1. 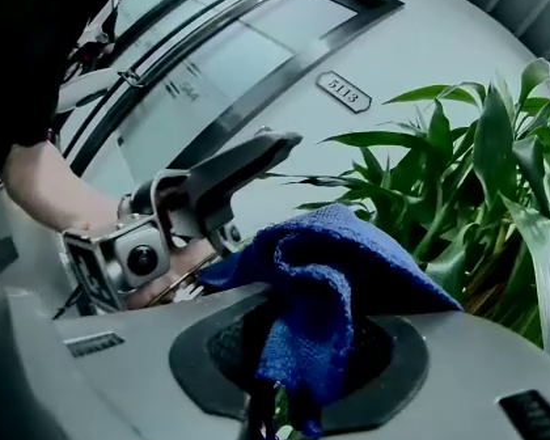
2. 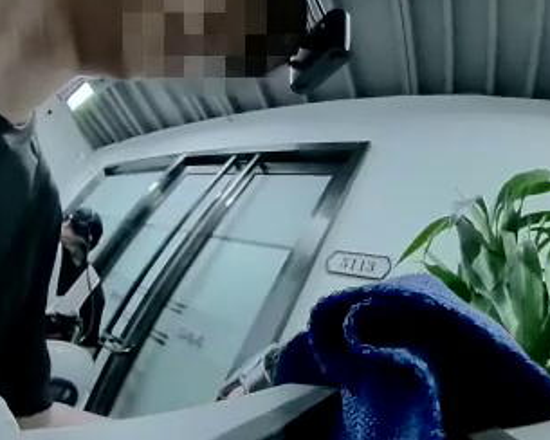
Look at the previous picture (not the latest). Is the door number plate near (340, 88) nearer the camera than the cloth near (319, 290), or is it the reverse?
The cloth.
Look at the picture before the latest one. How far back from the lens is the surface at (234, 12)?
89.2 centimetres.
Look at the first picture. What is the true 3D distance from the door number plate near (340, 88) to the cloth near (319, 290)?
87.4 centimetres.
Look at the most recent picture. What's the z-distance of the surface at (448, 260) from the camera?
83.7 centimetres.
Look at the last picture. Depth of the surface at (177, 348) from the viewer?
127.7 centimetres.
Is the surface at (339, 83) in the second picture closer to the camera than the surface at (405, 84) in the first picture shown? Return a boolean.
False
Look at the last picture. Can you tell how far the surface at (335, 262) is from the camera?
108.8 centimetres.
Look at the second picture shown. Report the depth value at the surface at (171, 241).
179.6 centimetres.
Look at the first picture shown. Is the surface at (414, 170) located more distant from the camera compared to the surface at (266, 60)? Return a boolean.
False
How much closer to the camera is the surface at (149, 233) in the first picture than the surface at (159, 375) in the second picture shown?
110.3 centimetres.
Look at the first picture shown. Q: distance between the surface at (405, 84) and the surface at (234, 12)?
122.9 centimetres.
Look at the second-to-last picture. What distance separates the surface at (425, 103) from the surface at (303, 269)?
93.9 centimetres.
